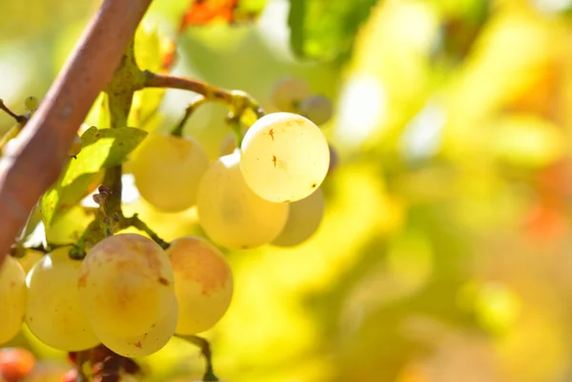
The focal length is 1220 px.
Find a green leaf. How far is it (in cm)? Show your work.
Position in the image: (89, 167)
Edges: (42, 216), (129, 127)
Size in the image = √((129 - 42)² + (216 - 127)²) = 124 px
True size ≈ 1.9 cm
Depth = focal length · true size / size in the image = 1220 · 1.9 / 124 = 18.7 cm
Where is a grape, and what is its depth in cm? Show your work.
Position in the image: (57, 303)
Edges: (47, 254), (68, 350)
Size in the image = √((68 - 47)² + (350 - 254)²) = 98 px
True size ≈ 1.6 cm
Depth = focal length · true size / size in the image = 1220 · 1.6 / 98 = 19.9 cm
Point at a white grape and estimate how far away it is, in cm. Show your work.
Position in the image: (235, 207)
Edges: (205, 172), (267, 242)
Size in the image = √((267 - 205)² + (242 - 172)²) = 94 px
True size ≈ 1.5 cm
Depth = focal length · true size / size in the image = 1220 · 1.5 / 94 = 19.5 cm
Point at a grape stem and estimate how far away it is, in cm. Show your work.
Position in the image: (205, 92)
Edges: (143, 74), (265, 112)
Size in the image = √((265 - 143)² + (112 - 74)²) = 128 px
True size ≈ 2.1 cm
Depth = focal length · true size / size in the image = 1220 · 2.1 / 128 = 20.0 cm
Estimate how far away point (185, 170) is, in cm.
21.1
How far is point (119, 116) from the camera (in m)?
0.201
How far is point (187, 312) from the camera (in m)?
0.197
